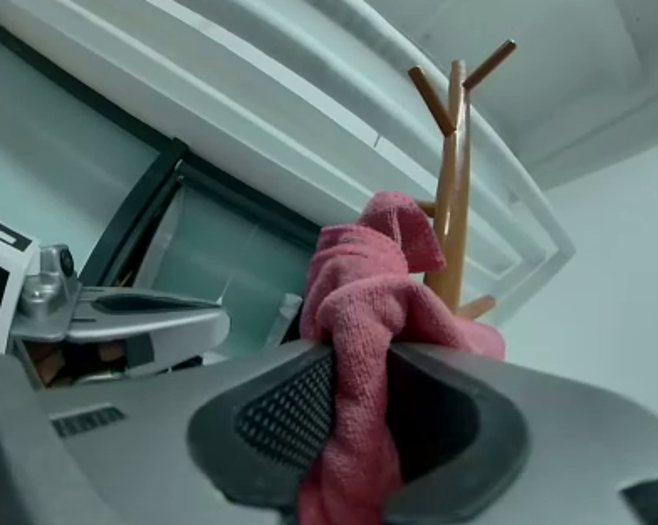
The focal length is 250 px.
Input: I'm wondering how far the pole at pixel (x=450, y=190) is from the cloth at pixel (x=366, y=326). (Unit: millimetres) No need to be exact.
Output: 178 mm
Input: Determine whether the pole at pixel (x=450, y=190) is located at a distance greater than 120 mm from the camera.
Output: yes
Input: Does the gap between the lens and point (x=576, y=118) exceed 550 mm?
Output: yes
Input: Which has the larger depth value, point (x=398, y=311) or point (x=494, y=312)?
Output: point (x=494, y=312)
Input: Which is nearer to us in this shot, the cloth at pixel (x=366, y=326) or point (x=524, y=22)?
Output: the cloth at pixel (x=366, y=326)
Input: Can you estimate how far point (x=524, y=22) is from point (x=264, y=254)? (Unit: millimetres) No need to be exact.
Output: 2109 mm
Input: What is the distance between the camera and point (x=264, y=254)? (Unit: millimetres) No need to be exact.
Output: 1182 mm
